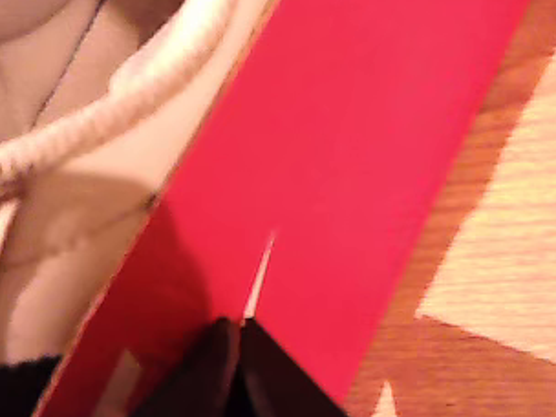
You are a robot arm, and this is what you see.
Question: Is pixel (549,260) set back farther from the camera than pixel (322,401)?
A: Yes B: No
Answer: A

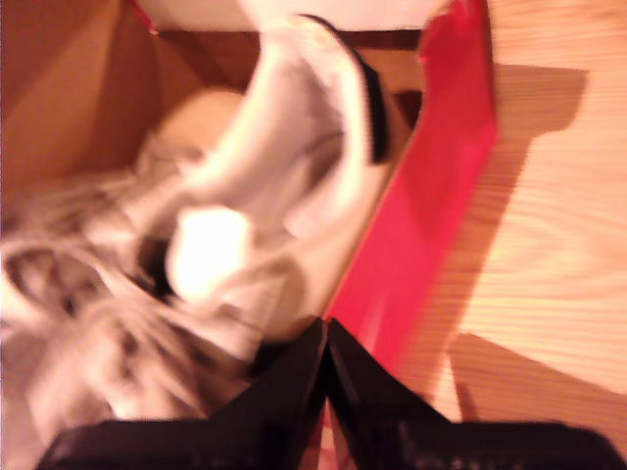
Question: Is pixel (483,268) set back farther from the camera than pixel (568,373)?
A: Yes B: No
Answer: A

